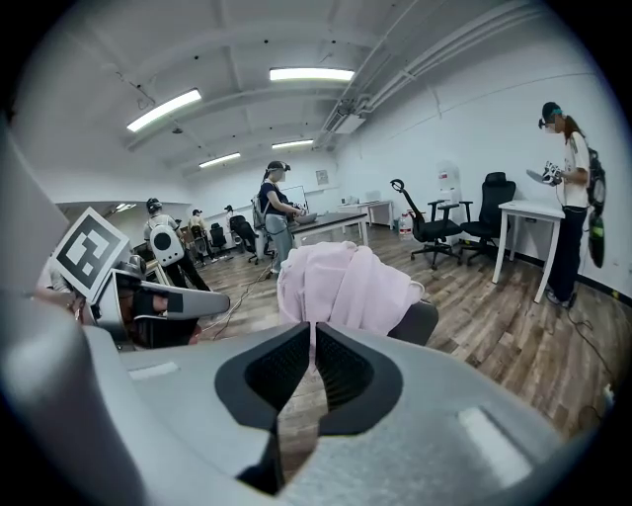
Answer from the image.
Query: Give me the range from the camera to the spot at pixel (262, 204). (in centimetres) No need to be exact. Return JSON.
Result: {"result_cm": 176}
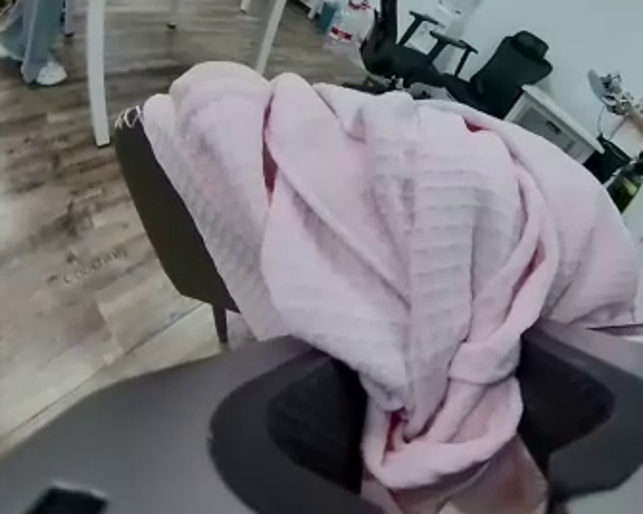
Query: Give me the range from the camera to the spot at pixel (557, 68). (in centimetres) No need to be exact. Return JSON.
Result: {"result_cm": 136}
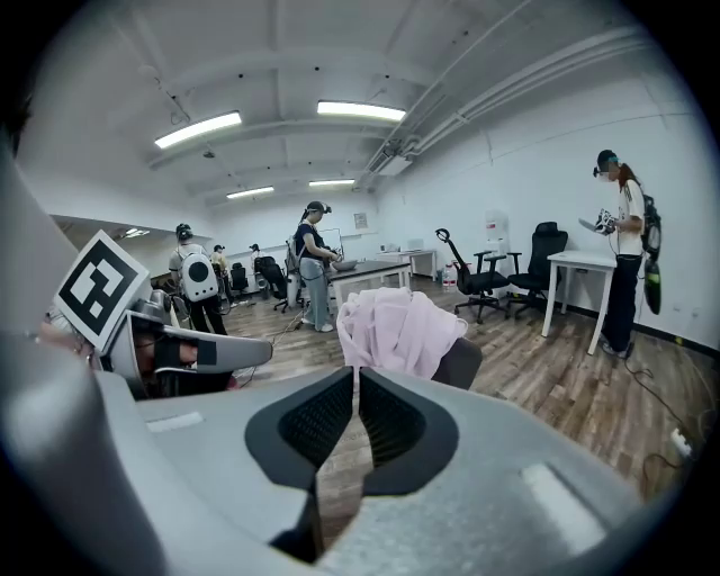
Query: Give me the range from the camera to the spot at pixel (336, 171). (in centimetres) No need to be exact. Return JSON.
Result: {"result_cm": 416}
